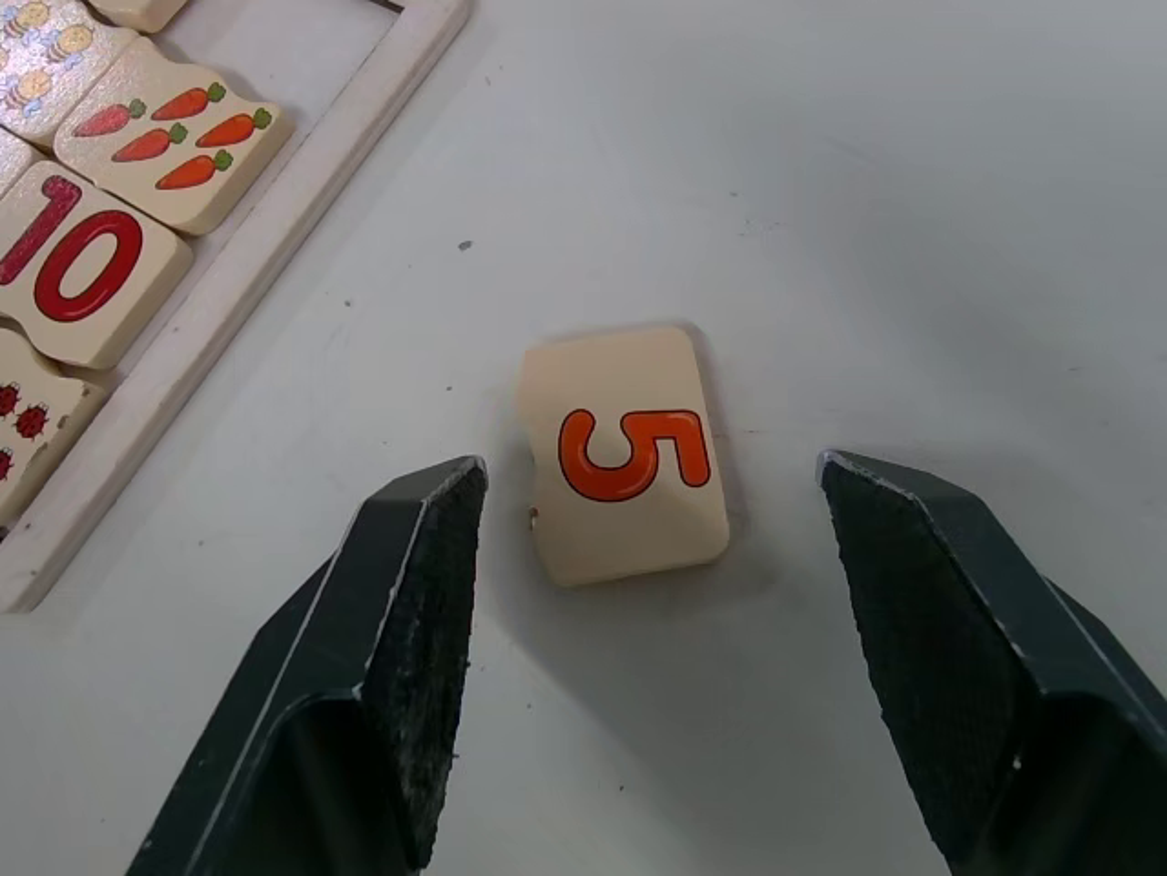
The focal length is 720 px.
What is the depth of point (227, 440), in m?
0.119
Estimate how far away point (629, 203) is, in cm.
12.3
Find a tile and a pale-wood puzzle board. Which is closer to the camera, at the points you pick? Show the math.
Tile: at (629, 502), depth ≈ 10.7 cm
Pale-wood puzzle board: at (374, 55), depth ≈ 13.4 cm
Compare the depths: 10.7 < 13.4
Closer to the camera: tile
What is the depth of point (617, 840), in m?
0.096
